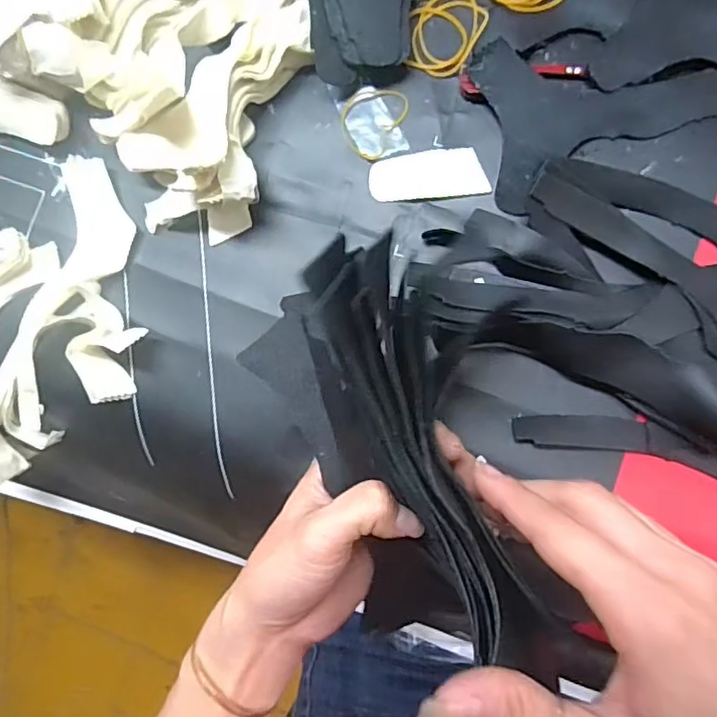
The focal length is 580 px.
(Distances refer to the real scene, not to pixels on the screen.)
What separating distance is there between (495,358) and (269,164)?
0.184m

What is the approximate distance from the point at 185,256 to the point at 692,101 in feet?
1.015

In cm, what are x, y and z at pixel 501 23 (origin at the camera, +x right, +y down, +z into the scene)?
(8.5, -19.8, 34.2)

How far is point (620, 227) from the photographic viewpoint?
0.319 meters

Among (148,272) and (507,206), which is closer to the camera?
(507,206)

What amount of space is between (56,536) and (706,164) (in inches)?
46.28

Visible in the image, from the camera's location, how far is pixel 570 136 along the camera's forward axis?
32.9 cm

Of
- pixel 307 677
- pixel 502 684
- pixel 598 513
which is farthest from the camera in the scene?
pixel 307 677

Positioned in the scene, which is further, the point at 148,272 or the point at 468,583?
the point at 148,272

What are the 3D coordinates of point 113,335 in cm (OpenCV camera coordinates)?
(-14.7, -1.4, 34.9)

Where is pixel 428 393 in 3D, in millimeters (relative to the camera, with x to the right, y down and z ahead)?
(28, 14, 230)

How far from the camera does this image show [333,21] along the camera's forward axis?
1.099ft

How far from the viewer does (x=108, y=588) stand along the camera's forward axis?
107.7 cm

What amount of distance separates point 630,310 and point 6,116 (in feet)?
1.312

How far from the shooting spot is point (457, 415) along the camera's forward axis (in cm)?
33.4

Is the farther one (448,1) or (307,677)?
(307,677)

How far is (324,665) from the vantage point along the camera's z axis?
1.494ft

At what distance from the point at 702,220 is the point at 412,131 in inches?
6.75

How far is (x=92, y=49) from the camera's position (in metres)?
0.346

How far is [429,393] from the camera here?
23.0 centimetres

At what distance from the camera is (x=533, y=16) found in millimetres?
341

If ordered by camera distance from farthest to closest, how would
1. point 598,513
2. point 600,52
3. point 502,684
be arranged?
point 600,52, point 598,513, point 502,684

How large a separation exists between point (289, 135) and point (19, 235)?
186 millimetres
